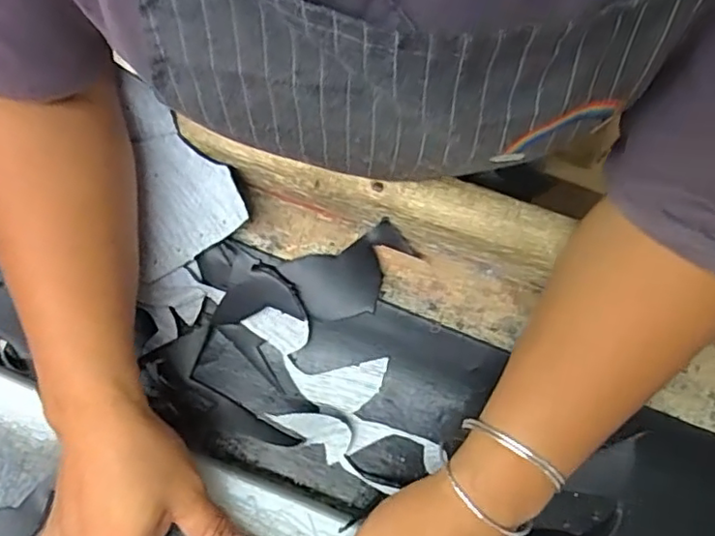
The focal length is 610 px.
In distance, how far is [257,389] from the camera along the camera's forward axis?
16.98 inches

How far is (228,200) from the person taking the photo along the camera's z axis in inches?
16.40

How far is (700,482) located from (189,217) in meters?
0.39

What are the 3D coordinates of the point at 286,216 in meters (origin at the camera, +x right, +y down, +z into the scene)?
(-0.052, -0.038, 0.443)

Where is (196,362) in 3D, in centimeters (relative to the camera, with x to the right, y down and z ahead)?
(-11.5, 6.7, 43.1)

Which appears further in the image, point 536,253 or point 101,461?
point 536,253

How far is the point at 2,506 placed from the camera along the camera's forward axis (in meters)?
0.38

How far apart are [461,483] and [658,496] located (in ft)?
0.54

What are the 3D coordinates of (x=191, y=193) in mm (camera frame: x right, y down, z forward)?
(-118, -53, 429)

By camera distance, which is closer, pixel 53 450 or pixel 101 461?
pixel 101 461

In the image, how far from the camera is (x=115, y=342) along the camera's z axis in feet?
1.15

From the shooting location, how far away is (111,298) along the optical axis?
355 mm

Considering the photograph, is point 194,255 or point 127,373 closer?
point 127,373

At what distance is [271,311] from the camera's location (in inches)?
16.81

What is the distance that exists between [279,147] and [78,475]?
0.21 m

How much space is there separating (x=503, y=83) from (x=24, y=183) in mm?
272

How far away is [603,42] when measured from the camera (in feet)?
0.71

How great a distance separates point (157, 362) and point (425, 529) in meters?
0.22

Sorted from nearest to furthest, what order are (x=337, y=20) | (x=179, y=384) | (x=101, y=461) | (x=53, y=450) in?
(x=337, y=20) < (x=101, y=461) < (x=53, y=450) < (x=179, y=384)

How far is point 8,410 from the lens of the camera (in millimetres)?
395

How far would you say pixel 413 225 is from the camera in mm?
419

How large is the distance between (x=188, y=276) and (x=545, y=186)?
0.28 meters

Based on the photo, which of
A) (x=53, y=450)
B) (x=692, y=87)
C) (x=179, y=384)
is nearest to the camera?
(x=692, y=87)
